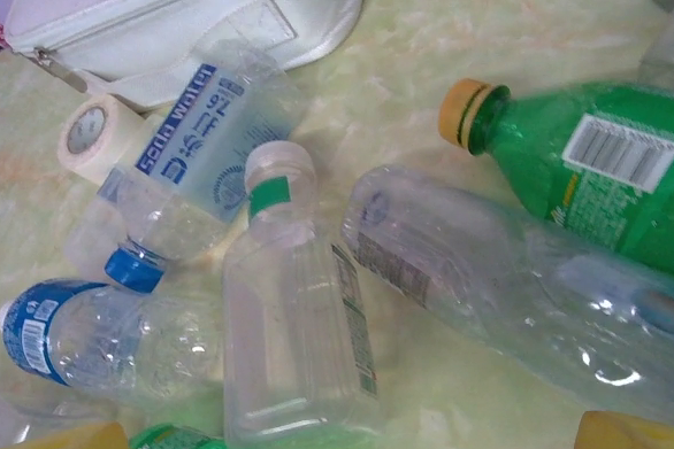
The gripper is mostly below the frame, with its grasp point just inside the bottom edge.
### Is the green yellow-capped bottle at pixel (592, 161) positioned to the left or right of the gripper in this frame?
For the green yellow-capped bottle at pixel (592, 161), it's right.

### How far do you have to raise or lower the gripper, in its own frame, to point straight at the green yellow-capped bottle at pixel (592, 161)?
The up/down offset of the green yellow-capped bottle at pixel (592, 161) from the tool axis, in gripper coordinates, is 4.1 centimetres up.

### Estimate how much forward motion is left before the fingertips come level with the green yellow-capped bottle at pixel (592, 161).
It's 8.4 centimetres.

